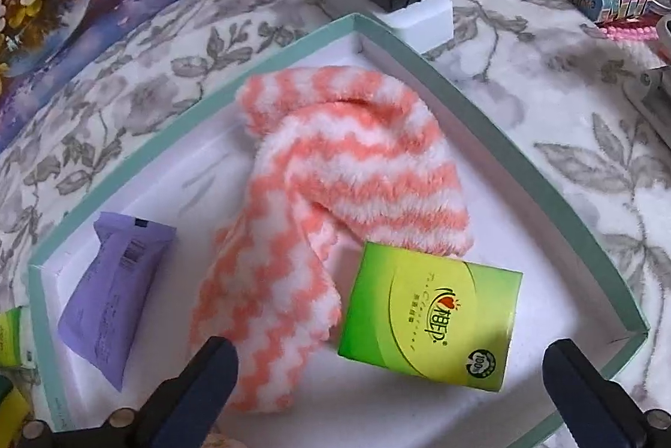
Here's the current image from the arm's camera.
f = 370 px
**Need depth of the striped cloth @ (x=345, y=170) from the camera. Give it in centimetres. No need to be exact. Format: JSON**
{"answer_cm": 14}

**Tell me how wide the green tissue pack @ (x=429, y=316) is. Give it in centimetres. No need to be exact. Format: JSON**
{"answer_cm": 6}

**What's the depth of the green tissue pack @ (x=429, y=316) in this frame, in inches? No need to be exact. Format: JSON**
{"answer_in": 5}

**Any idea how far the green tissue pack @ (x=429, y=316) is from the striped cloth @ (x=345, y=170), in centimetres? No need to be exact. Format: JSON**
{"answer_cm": 6}

